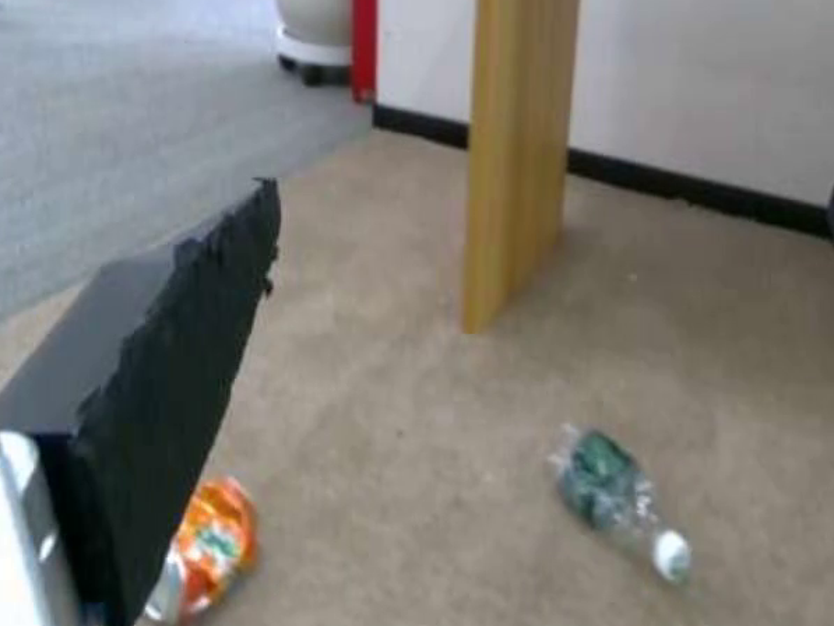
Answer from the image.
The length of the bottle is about 157 millimeters.
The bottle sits 656 millimeters from the camera.
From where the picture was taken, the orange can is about 569 millimeters away.
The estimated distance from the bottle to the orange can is 371 millimeters.
